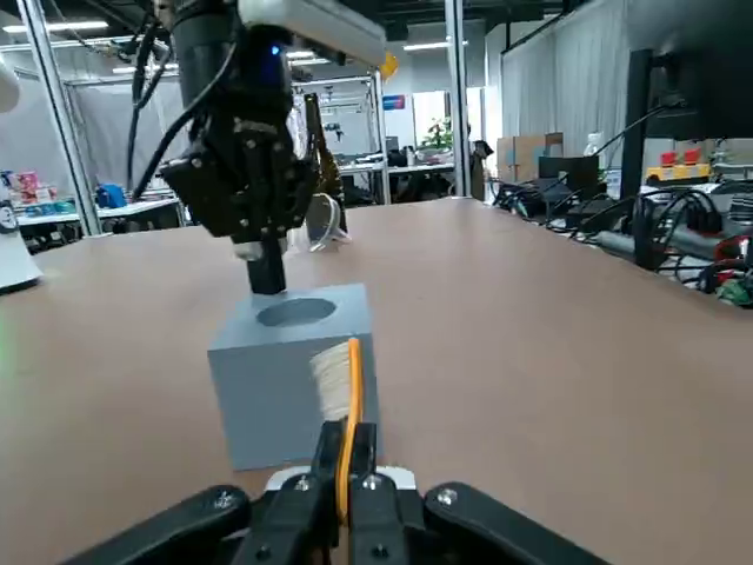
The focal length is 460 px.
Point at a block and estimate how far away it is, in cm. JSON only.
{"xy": [267, 341], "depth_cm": 24.3}
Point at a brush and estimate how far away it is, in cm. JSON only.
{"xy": [338, 367], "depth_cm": 20.3}
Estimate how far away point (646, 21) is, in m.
0.938
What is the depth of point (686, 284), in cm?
51.5
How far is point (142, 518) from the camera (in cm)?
23.9
